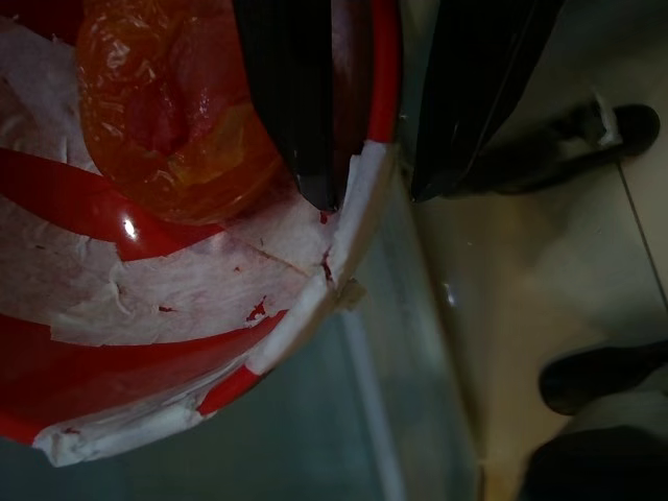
**Tell me the distance from the viewpoint to the red bowl seen at column 156, row 314.**
139 mm

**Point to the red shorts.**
I can't tell, because I don't see any red shorts.

